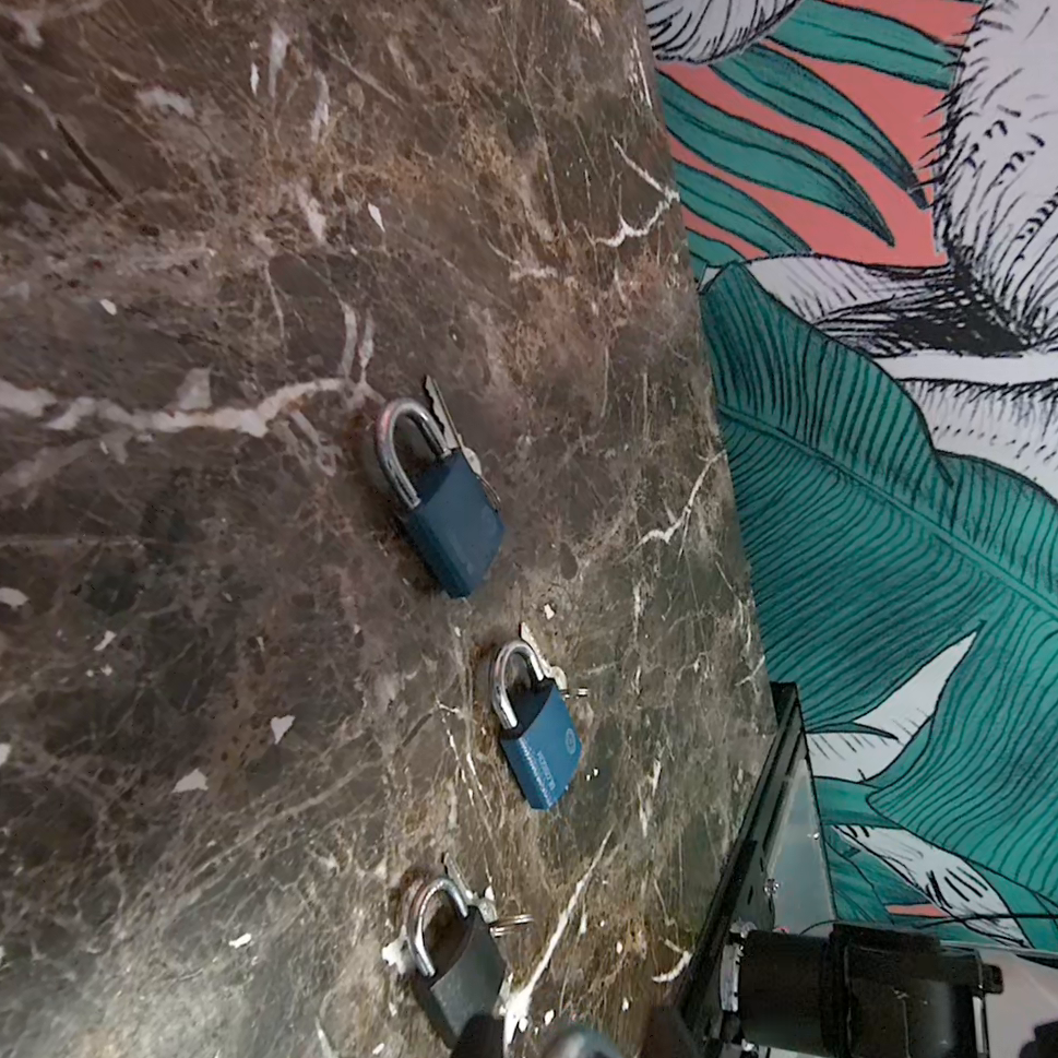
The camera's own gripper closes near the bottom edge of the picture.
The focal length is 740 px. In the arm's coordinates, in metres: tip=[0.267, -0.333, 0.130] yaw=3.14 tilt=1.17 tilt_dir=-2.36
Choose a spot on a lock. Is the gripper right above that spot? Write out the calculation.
Lock: pixel (456, 962)
Where the gripper would land: (67, 970)
Offset right in the image ≈ 0.113 m
Offset up in the image ≈ -0.014 m
Image right, in the arm's axes = (cos(yaw), sin(yaw)) = (cos(3.14), sin(3.14)) = (-1.000, 0.002)
Image up, in the arm's axes = (-sin(yaw), cos(yaw)) = (-0.002, -1.000)
Move = offset right × image right + offset up × image up = 0.113 × (-1.000, 0.002) + (-0.014) × (-0.002, -1.000) = (-0.113, 0.014) m
New position = tip + move = (0.267, -0.333) + (-0.113, 0.014) = (0.154, -0.319) m
Length of the move = √((-0.113)² + 0.014²) = 0.114 m
Lined up (within 0.02 m)? 0.114 ≥ 0.02, so no
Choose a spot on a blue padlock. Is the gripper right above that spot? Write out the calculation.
Blue padlock: pixel (449, 516)
Where the gripper would land: (67, 970)
Offset right in the image ≈ 0.093 m
Offset up in the image ≈ 0.121 m
Image right, in the arm's axes = (cos(yaw), sin(yaw)) = (cos(3.14), sin(3.14)) = (-1.000, 0.002)
Image up, in the arm's axes = (-sin(yaw), cos(yaw)) = (-0.002, -1.000)
Move = offset right × image right + offset up × image up = 0.093 × (-1.000, 0.002) + 0.121 × (-0.002, -1.000) = (-0.093, -0.121) m
New position = tip + move = (0.267, -0.333) + (-0.093, -0.121) = (0.174, -0.454) m
Length of the move = √((-0.093)² + (-0.121)²) = 0.153 m
Lined up (within 0.02 m)? 0.153 ≥ 0.02, so no
